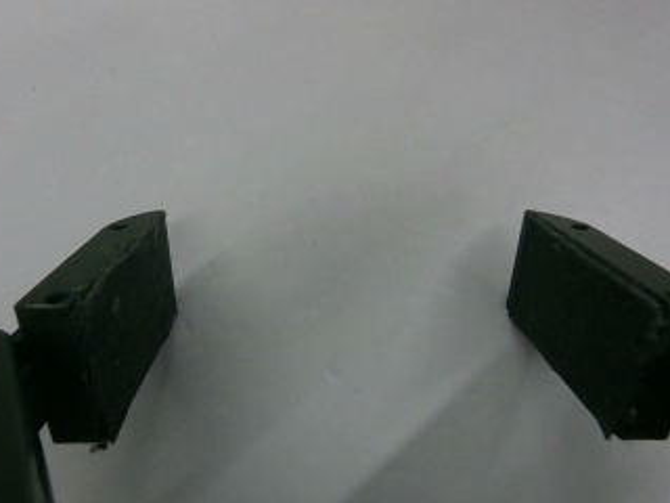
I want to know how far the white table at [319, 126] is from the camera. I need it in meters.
The camera is 0.149 meters from the white table at [319, 126].

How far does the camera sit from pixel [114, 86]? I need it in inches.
Roughly 5.9 inches from the viewpoint.

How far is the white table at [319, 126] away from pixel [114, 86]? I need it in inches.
I get 2.8 inches.

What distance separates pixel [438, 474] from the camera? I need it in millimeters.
Estimated at 116 millimeters.

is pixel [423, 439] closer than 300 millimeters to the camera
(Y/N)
Y

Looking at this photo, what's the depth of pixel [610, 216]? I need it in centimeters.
Roughly 14.3 centimeters from the viewpoint.

